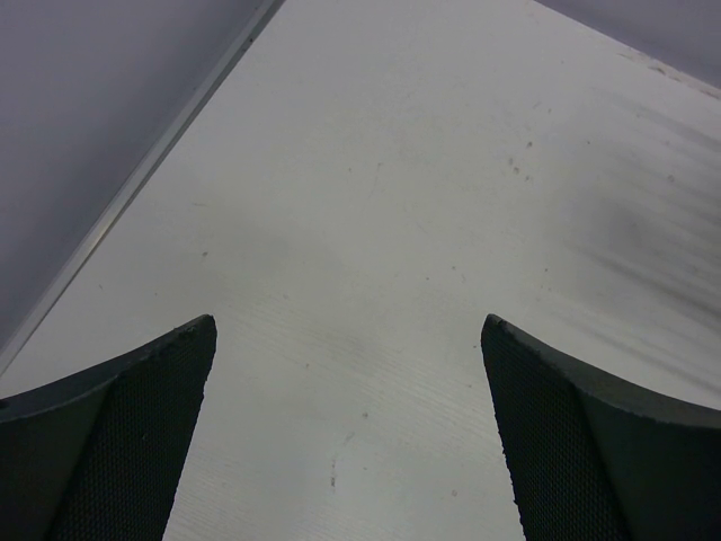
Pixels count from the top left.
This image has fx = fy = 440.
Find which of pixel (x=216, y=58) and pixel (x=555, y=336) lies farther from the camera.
Pixel (x=216, y=58) is the farther one.
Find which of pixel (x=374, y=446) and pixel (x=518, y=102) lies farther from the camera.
Pixel (x=518, y=102) is the farther one.
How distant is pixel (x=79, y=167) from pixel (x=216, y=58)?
Estimated: 185 mm.
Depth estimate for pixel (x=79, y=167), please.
Roughly 377 mm.
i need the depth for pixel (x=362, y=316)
Approximately 380 mm.
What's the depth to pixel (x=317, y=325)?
Estimated at 372 mm.
